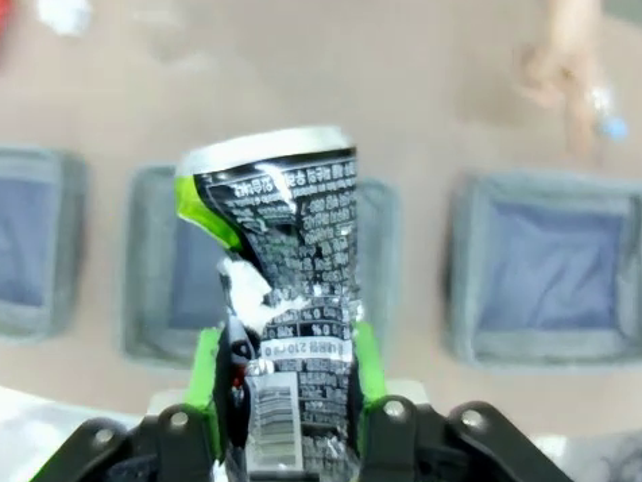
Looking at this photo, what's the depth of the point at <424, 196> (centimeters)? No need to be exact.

58 cm

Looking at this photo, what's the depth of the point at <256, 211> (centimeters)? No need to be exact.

12 cm

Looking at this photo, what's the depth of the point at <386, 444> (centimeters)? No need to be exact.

10 cm

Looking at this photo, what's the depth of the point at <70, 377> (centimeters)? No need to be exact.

56 cm

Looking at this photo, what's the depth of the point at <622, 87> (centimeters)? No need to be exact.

59 cm

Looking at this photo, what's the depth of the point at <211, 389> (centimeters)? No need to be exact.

11 cm

